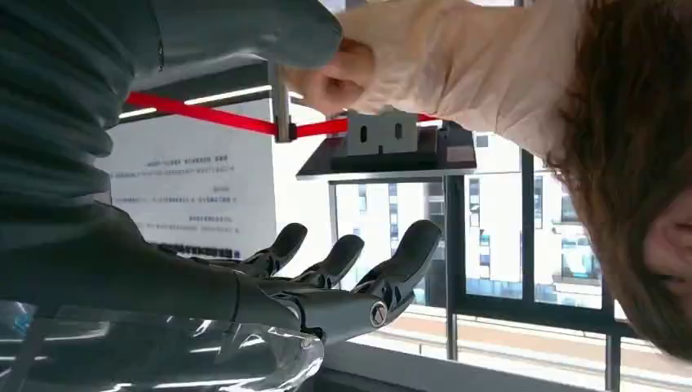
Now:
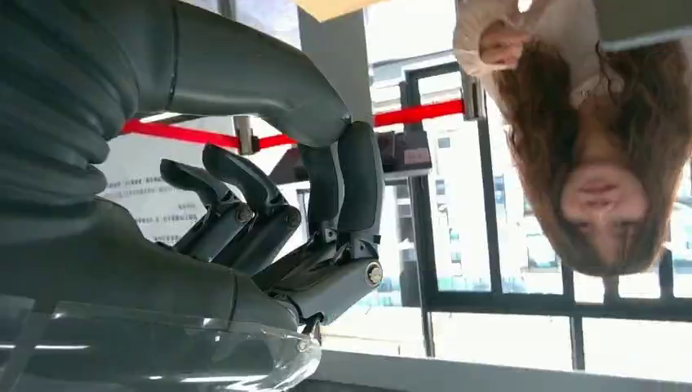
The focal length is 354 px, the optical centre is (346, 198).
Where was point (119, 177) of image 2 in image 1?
[159, 157]
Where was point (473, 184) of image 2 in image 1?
[511, 187]
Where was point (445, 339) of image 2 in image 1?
[468, 343]
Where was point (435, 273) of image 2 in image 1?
[464, 277]
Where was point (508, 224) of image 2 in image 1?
[543, 230]
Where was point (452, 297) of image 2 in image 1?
[479, 301]
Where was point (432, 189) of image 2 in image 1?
[466, 189]
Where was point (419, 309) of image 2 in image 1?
[444, 311]
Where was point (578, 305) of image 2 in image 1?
[618, 322]
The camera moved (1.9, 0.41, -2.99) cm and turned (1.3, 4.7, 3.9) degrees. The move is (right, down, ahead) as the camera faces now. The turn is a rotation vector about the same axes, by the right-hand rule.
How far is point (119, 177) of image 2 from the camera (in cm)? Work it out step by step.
Same point in image 1: (159, 157)
Lens distortion: small
With the camera's turn undone = (159, 157) rotated by (-1.3, -4.7, -3.9) degrees = (118, 178)
Parallax in x = 118 − 119 = -1 px, too small to triangulate
Estimated depth ≈ 350.3 cm
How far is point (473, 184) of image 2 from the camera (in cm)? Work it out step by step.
Same point in image 1: (511, 187)
Lens distortion: small
With the camera's turn undone = (511, 187) rotated by (-1.3, -4.7, -3.9) degrees = (476, 185)
Parallax in x = 476 − 473 = 3 px, too small to triangulate
Estimated depth ≈ 323.6 cm
